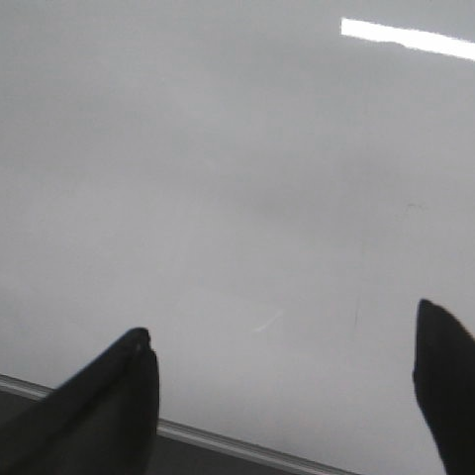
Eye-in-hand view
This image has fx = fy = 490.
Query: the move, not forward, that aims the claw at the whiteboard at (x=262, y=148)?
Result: Roughly 1.7cm to the left and 0.1cm up.
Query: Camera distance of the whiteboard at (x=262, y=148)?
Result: Close to 34.4cm.
